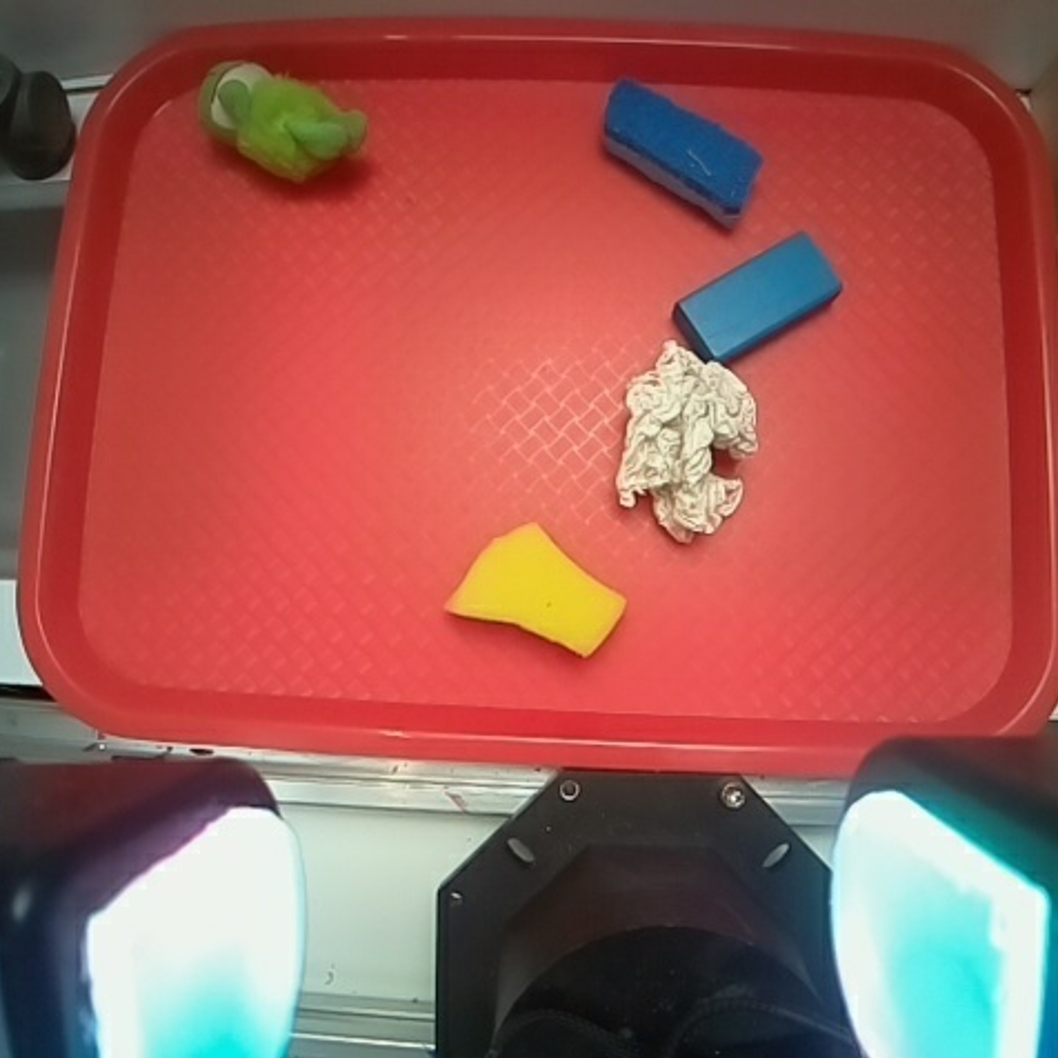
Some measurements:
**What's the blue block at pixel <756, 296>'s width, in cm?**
Maybe 3 cm.

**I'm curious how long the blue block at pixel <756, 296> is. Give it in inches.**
3 in, roughly.

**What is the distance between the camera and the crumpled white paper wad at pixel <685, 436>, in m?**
Close to 0.26 m.

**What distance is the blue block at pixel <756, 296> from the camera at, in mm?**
About 289 mm.

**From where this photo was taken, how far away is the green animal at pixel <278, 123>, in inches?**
About 11 in from the camera.

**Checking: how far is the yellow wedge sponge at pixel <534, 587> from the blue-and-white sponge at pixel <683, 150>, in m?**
I'd say 0.19 m.

